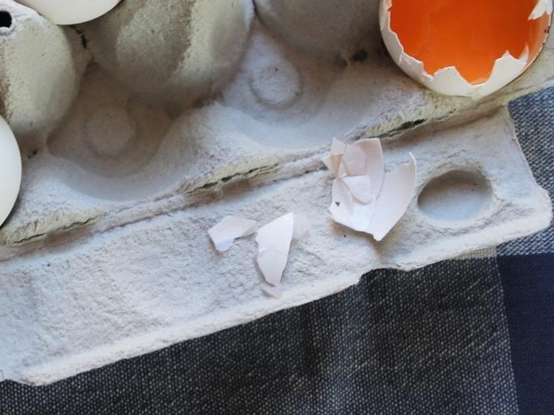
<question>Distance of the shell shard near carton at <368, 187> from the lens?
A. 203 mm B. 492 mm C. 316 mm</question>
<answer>C</answer>
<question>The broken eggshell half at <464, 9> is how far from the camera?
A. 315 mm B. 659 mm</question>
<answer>A</answer>
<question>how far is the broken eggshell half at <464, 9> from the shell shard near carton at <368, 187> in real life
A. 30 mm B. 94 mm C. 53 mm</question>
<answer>C</answer>
